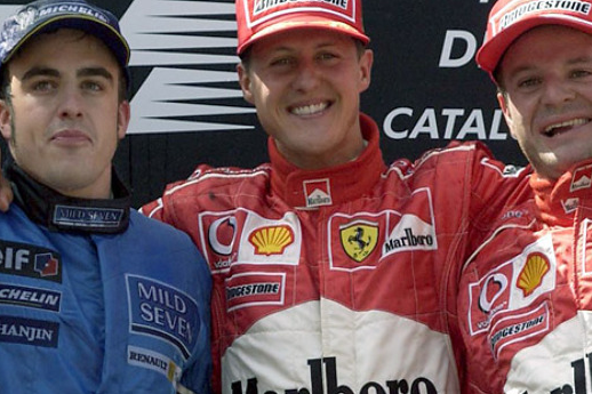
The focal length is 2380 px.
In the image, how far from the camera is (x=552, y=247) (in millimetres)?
5209

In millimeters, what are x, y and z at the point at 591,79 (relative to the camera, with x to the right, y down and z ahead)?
(658, -262, 5299)

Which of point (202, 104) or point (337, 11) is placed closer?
point (337, 11)

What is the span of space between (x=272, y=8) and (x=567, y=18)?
795 mm

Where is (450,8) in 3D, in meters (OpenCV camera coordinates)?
(0.45, -0.55, 6.90)

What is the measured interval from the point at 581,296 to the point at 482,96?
2.01m

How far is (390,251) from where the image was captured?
17.9ft

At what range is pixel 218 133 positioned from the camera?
6877 millimetres

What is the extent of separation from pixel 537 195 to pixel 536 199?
0.09 feet

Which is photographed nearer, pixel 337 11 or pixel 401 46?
pixel 337 11

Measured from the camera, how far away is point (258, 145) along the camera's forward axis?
22.6ft

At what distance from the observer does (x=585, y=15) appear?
17.3 feet

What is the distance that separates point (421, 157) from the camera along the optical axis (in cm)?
640

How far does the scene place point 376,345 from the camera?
5.25 m

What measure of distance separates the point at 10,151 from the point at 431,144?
1790 mm

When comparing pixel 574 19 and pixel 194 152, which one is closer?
pixel 574 19

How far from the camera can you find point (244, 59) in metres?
5.86

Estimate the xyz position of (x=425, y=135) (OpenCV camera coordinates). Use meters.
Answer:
(0.38, -0.18, 6.91)

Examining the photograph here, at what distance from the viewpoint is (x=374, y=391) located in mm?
5209

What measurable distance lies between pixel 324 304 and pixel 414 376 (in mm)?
258

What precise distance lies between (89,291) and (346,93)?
2.98 ft
